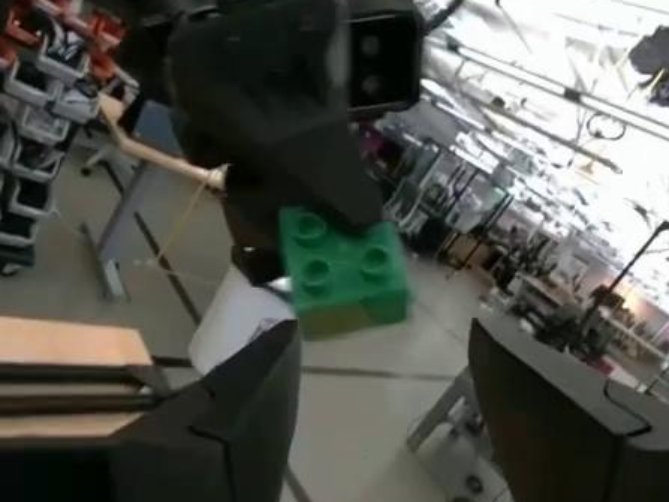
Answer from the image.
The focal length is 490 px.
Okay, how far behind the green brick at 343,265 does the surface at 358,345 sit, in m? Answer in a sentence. The surface at 358,345 sits 3.52 m further back.
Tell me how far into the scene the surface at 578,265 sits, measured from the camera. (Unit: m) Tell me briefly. About 4.50 m.
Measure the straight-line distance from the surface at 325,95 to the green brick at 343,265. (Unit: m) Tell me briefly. About 0.06 m.
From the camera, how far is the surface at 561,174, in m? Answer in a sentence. Its depth is about 4.63 m.
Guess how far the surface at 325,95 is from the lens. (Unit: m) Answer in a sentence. It's about 0.15 m away.
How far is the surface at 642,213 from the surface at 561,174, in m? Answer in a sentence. I'd say 0.79 m.
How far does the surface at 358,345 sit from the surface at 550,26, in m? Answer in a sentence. My estimate is 3.43 m.
